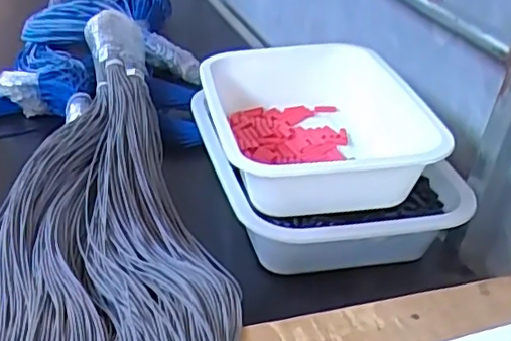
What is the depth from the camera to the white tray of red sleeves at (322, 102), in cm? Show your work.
Opposite edges: (215, 129), (449, 131)
Actual size parallel to the image plane ≈ 26.4 cm
Size in the image = √((449 − 215)² + (131 − 129)²) = 234 px
Focal length ≈ 620 px
Distance = focal length × actual size / size in the image = 620 × 26.4 / 234 = 69.9 cm
